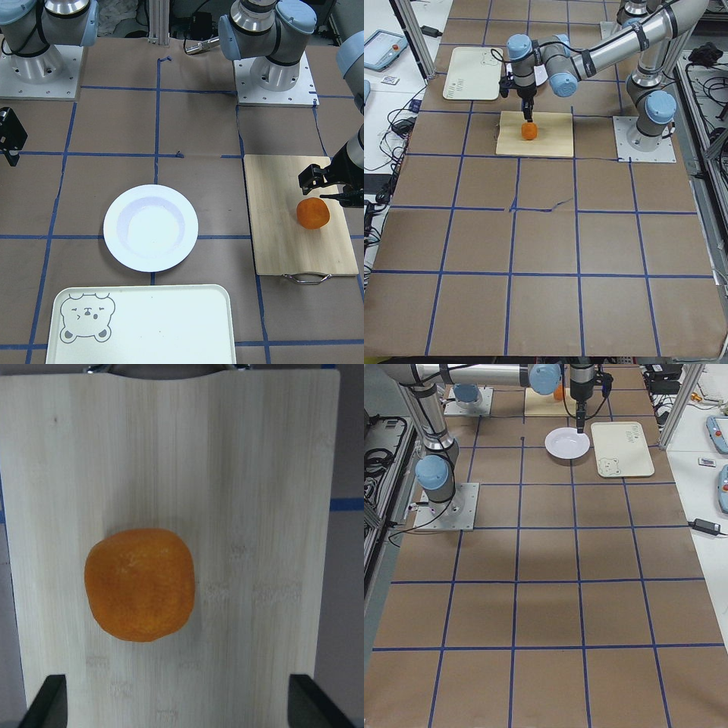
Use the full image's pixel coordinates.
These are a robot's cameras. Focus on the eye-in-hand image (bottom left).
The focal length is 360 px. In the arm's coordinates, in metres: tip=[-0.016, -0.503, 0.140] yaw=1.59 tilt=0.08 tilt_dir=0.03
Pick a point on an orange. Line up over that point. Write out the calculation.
Orange: pixel (140, 584)
Where the gripper would land: (167, 628)
Offset right in the image ≈ -0.015 m
Offset up in the image ≈ 0.028 m
Image right, in the arm's axes = (cos(yaw), sin(yaw)) = (cos(1.59), sin(1.59)) = (-0.019, 1.000)
Image up, in the arm's axes = (-sin(yaw), cos(yaw)) = (-1.000, -0.019)
Move = offset right × image right + offset up × image up = -0.015 × (-0.019, 1.000) + 0.028 × (-1.000, -0.019) = (-0.028, -0.016) m
Goal = tip + move = (-0.016, -0.503) + (-0.028, -0.016) = (-0.044, -0.519) m
Distance to move = √((-0.028)² + (-0.016)²) = 0.032 m
Lined up already (within 0.02 m)? 0.032 ≥ 0.02, so no
